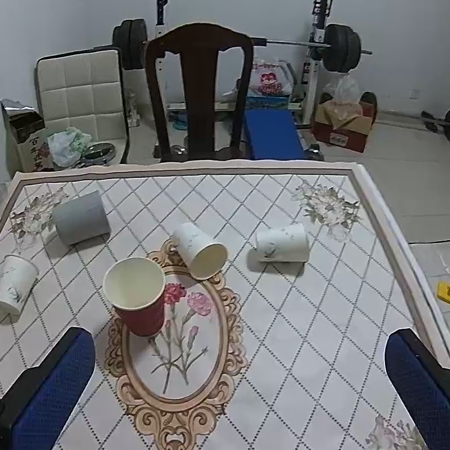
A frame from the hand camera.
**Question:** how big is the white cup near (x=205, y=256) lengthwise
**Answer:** around 10.1 cm

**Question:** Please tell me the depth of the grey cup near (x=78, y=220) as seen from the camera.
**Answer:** The grey cup near (x=78, y=220) sits about 59.1 cm away.

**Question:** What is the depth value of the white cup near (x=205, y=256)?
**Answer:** 56.4 cm, roughly.

